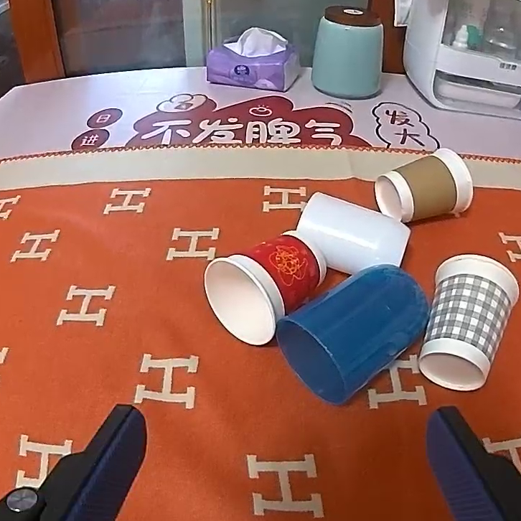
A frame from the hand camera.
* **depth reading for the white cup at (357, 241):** 371 mm
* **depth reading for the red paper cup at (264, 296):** 310 mm
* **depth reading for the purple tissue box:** 653 mm
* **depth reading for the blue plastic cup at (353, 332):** 302 mm
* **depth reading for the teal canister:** 612 mm
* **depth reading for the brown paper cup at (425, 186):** 428 mm
